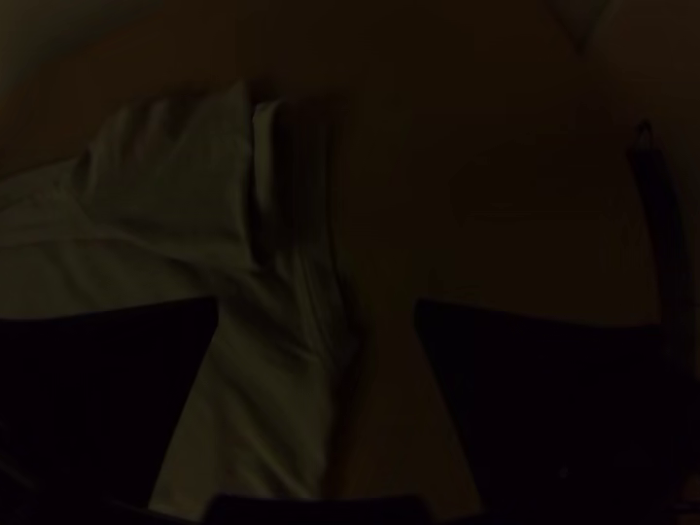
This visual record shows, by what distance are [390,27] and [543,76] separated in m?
0.156

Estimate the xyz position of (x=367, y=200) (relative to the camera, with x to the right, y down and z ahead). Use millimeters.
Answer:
(12, -43, 229)

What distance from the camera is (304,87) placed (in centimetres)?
24.6

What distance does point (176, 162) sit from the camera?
23.5cm

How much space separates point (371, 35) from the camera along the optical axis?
0.832 ft

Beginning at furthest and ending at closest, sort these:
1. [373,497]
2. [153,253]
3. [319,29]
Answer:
[319,29], [153,253], [373,497]

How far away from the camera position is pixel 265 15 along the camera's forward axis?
10.38 inches

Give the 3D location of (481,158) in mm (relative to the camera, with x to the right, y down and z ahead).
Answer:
(102, -76, 232)

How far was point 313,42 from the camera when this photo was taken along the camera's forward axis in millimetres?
254

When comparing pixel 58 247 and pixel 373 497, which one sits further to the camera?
pixel 58 247

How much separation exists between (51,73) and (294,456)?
56.5 centimetres

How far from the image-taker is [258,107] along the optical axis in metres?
0.219

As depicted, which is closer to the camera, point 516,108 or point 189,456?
point 189,456

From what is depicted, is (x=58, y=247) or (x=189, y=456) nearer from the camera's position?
(x=189, y=456)

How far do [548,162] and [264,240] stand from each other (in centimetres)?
23.1

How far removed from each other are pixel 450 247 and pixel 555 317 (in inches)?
3.94

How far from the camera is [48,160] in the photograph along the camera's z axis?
24.7cm

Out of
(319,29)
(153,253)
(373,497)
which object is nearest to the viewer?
(373,497)

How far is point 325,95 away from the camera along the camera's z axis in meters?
0.244

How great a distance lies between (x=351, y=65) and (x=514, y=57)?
0.161 metres

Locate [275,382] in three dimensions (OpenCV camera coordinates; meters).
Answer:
(-0.047, 0.081, 0.209)

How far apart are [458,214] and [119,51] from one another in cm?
41.6

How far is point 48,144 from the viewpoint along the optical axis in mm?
251
